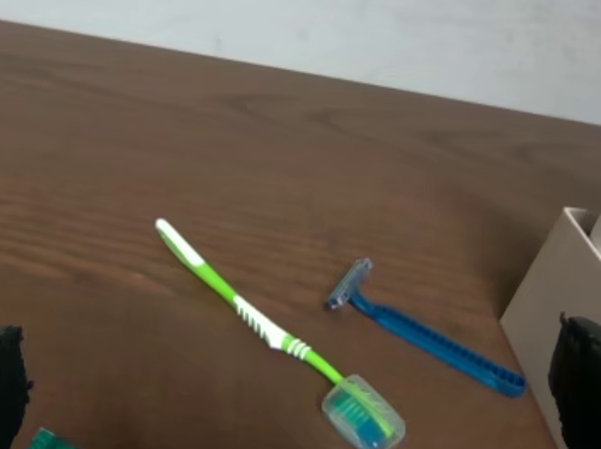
Looking at this frame, how far are the fingertips from the green toothbrush? (in inches) Leave out the unit.

7.5

How far off are the gripper fingertips from the blue razor? (in inches) Leave out the unit.

9.8

